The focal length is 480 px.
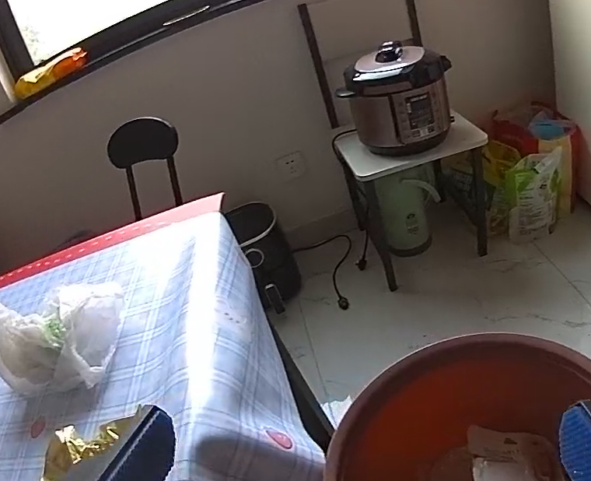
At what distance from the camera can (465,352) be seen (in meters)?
0.404

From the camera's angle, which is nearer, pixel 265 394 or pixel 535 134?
pixel 265 394

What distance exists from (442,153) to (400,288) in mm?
467

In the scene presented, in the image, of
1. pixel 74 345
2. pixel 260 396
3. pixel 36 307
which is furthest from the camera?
pixel 36 307

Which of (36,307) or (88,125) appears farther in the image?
(88,125)

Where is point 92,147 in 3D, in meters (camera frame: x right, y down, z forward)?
(-0.679, -0.311, 1.476)

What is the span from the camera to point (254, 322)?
526 millimetres

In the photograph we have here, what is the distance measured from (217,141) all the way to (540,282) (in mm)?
1124

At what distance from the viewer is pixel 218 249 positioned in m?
0.604

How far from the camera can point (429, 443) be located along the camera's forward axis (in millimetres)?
435

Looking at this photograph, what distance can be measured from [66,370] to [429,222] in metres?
1.435

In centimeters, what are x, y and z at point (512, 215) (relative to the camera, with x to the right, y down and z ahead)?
(69.0, -8.5, 142.5)

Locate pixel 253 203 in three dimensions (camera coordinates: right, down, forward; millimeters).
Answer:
(-148, -131, 1690)

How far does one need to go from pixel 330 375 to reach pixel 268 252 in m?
0.431

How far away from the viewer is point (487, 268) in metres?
1.433

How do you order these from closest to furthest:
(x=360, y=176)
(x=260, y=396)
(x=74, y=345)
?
1. (x=260, y=396)
2. (x=74, y=345)
3. (x=360, y=176)

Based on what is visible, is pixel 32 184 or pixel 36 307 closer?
pixel 36 307

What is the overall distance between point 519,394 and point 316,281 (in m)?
1.254

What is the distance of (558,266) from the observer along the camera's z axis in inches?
52.51

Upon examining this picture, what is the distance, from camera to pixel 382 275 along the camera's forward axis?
156.7cm

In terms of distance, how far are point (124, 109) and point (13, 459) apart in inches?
47.99

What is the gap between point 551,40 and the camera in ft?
4.834

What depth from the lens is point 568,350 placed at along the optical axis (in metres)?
0.356
